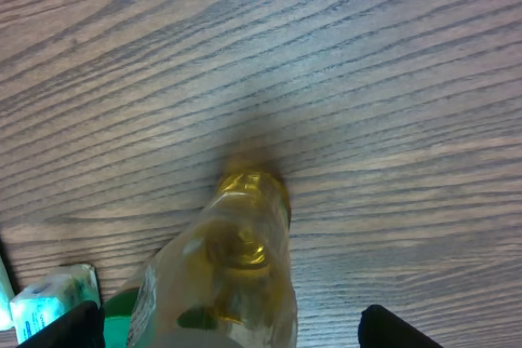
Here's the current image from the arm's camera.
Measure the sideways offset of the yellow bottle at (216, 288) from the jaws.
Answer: Left 5 mm
